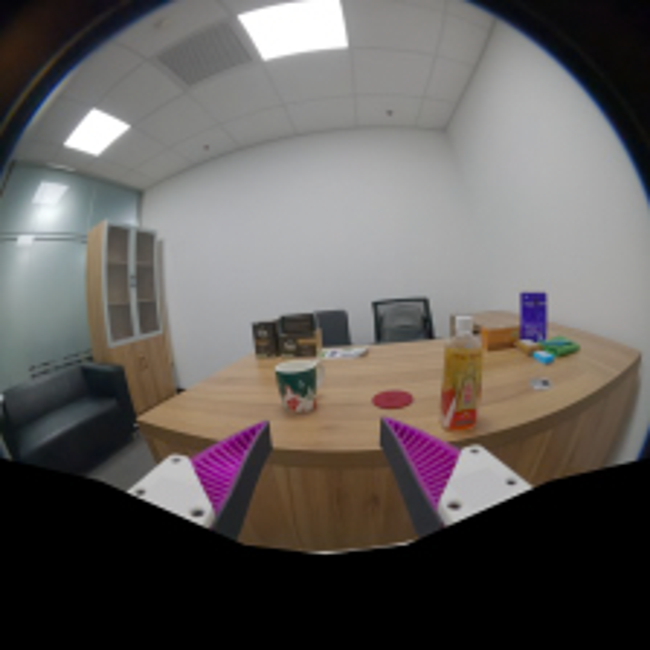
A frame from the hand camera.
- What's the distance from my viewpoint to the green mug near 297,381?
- 48.4 cm.
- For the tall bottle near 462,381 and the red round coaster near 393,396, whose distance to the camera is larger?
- The red round coaster.
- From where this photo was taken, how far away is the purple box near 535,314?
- 68.7 cm.
